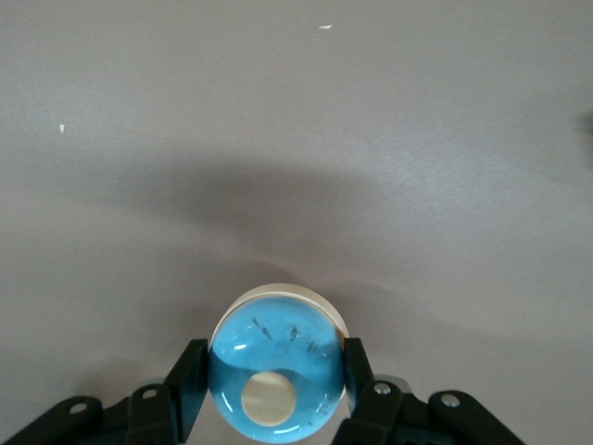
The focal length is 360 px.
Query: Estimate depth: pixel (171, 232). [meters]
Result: Pixel (171, 232) sits about 0.21 m away.
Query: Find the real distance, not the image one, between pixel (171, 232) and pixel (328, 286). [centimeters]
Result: That's roughly 10 cm.
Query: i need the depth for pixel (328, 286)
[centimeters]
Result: Looks like 21 cm.
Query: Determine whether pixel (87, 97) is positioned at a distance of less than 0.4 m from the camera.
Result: Yes.
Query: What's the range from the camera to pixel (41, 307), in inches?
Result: 9 in from the camera.
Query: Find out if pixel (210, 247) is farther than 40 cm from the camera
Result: No.
